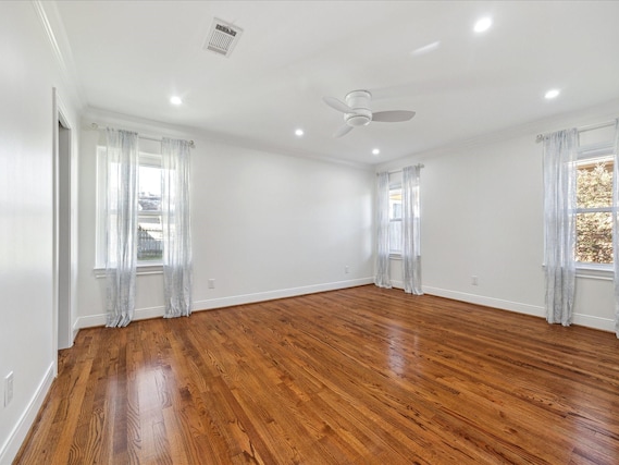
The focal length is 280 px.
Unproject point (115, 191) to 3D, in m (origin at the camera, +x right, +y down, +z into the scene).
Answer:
(-2.53, -0.54, 3.73)

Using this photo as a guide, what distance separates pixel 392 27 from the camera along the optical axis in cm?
207

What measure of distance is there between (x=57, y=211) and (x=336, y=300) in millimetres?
3903

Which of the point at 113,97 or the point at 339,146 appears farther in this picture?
the point at 339,146

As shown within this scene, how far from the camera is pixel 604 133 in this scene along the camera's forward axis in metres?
3.28

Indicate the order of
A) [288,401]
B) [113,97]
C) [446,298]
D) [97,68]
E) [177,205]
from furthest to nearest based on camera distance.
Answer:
[446,298] > [177,205] > [113,97] > [97,68] > [288,401]

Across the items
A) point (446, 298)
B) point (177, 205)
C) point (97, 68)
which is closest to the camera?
point (97, 68)

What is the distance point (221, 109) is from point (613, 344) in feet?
17.1

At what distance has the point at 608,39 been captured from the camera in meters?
2.14

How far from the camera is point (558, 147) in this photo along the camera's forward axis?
11.7 ft

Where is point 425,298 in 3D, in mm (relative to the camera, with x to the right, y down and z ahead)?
(2107, 1198, 4922)

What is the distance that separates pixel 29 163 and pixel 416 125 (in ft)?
13.5

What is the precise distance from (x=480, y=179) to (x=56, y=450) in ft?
18.1

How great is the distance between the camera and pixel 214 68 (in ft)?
8.65

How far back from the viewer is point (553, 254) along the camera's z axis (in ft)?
11.8

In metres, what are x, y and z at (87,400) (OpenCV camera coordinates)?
(-1.59, 1.20, 2.05)

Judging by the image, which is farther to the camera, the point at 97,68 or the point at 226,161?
the point at 226,161

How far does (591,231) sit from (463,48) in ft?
10.1

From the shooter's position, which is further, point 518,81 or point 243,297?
point 243,297

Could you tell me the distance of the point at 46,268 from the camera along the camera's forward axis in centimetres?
219

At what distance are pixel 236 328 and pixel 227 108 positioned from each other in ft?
9.07

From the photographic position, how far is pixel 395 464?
140 centimetres

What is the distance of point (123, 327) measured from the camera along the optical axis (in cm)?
363
